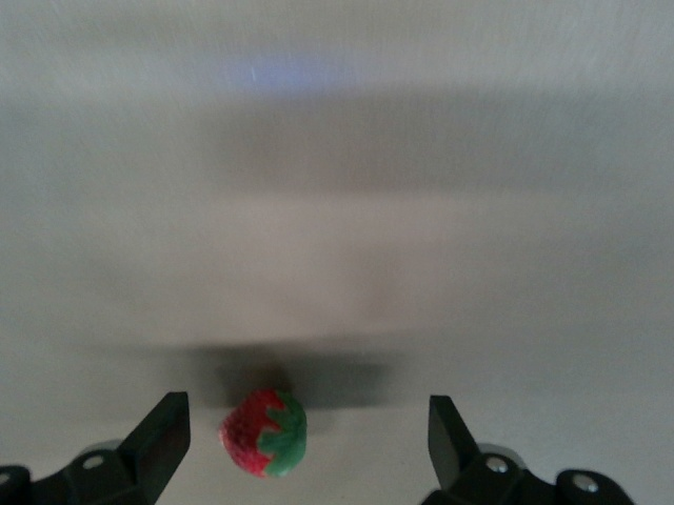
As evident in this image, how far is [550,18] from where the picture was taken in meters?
0.120

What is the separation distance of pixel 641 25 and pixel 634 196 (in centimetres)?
5.4

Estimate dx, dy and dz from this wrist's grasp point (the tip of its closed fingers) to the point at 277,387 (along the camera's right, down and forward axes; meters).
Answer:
(-0.014, -0.006, 0.001)

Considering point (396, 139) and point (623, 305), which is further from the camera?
point (623, 305)

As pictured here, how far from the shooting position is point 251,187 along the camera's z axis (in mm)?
134

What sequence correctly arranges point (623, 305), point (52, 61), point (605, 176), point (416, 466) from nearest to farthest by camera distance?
point (52, 61) < point (605, 176) < point (623, 305) < point (416, 466)

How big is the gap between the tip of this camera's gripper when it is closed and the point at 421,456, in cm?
6.1

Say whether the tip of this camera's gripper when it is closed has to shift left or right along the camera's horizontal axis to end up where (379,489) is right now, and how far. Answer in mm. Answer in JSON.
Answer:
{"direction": "right", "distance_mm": 29}

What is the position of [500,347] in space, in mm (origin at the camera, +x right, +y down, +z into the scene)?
(65, 38, 164)

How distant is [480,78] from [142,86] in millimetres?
102

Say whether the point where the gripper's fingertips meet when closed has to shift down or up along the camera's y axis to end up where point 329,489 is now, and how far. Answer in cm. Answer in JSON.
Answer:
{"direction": "down", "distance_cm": 4.9}

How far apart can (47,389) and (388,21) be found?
7.11 inches

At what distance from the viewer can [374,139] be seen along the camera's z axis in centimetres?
13.0

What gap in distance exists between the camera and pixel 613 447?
189 mm

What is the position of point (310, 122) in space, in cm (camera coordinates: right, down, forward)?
(-0.9, -4.1, 12.7)

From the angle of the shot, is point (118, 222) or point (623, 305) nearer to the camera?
point (118, 222)

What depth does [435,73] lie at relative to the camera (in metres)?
0.124

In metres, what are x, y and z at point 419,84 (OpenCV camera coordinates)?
(0.025, -0.052, 0.125)

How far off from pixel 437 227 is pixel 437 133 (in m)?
0.032

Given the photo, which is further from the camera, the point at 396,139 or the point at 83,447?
the point at 83,447

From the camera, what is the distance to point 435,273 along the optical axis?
5.89 inches

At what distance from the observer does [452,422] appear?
12.6 cm

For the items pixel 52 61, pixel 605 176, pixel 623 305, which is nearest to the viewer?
pixel 52 61

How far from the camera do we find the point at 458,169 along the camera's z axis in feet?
0.445

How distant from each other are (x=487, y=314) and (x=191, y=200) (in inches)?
4.57

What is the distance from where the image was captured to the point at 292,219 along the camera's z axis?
139mm

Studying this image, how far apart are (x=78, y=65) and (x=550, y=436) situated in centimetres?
23.0
